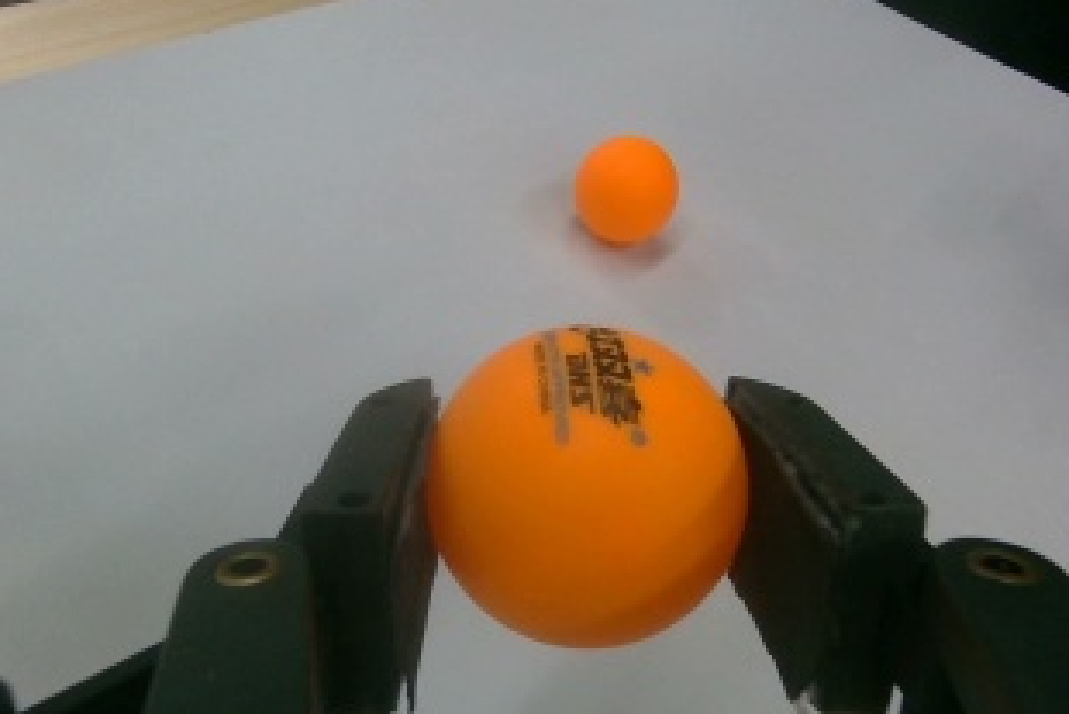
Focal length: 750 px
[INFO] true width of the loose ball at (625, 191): 38mm
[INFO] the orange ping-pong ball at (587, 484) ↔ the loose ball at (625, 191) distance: 224mm
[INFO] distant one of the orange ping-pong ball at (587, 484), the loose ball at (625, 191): The loose ball
